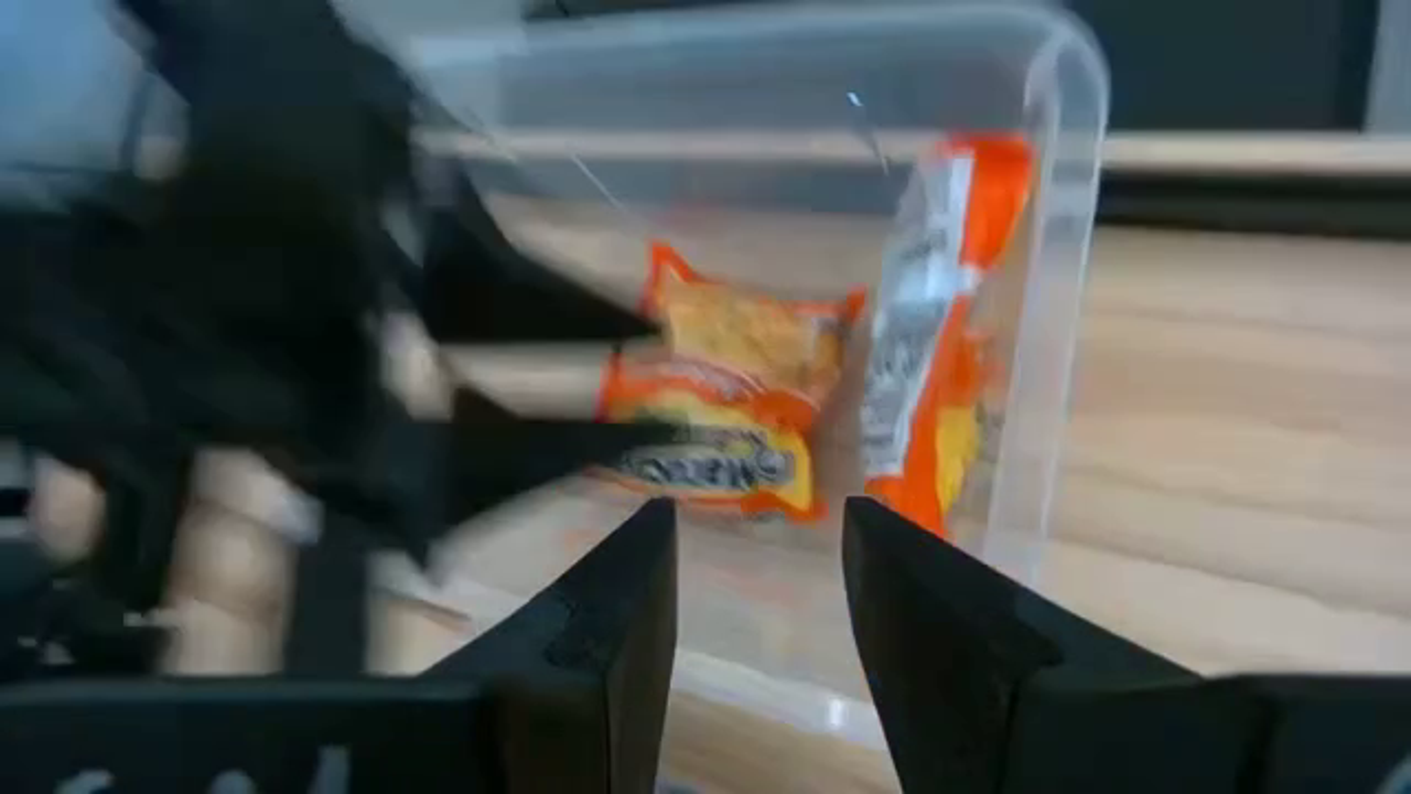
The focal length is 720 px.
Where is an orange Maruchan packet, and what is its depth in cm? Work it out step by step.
Pixel: (741, 376)
Opposite edges: (699, 503), (750, 289)
Size in the image = √((750 - 699)² + (503 - 289)²) = 220 px
Physical size ≈ 9.7 cm
Depth = focal length × physical size / size in the image = 720 × 9.7 / 220 = 31.7 cm
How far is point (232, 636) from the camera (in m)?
0.467
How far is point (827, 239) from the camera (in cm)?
34.8
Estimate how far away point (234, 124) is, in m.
0.137
